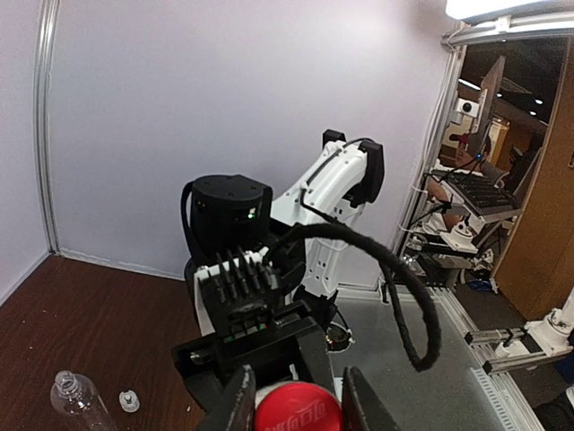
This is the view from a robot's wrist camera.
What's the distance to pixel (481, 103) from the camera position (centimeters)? 59.1 centimeters.
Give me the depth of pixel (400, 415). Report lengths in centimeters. 48.2 centimeters.
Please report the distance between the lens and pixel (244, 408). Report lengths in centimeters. 7.5 centimeters.
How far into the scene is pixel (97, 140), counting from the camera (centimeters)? 63.2 centimeters.
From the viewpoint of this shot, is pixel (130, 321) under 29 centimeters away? No.
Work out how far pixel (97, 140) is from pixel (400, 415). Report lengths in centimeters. 92.5 centimeters.
